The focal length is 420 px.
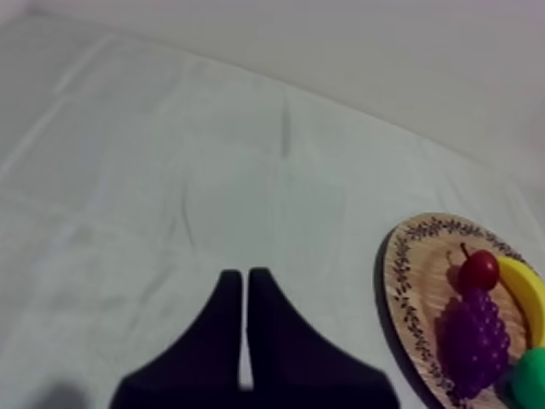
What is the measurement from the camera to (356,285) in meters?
0.399

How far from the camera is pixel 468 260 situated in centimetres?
42.9

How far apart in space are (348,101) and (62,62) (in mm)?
455

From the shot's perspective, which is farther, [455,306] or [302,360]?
[455,306]

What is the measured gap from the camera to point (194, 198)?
16.56 inches

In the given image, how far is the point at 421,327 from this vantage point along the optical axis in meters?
0.368

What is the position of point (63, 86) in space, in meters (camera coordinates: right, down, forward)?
(-0.271, -0.156, 0.486)

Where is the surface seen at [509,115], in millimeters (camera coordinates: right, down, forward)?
(431, -159, 662)

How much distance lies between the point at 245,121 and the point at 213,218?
0.619 feet

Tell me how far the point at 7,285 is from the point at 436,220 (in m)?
0.483

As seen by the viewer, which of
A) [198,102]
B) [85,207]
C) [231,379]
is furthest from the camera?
[198,102]

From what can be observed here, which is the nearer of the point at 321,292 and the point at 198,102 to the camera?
the point at 321,292

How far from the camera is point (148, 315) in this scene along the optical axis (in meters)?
0.310

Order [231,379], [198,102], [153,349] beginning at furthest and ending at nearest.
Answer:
[198,102], [153,349], [231,379]

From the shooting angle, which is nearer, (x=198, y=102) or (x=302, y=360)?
(x=302, y=360)

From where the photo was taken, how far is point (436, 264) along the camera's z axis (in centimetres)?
45.0

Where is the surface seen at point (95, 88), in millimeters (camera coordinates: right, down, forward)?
(-230, -153, 502)

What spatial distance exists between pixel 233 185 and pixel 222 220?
0.182 feet

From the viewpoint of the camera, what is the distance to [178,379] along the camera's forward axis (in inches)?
2.60

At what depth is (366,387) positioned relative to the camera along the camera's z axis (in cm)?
6.3

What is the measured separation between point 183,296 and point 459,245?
35.1 cm

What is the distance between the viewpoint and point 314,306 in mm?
365

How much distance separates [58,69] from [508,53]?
0.698 m
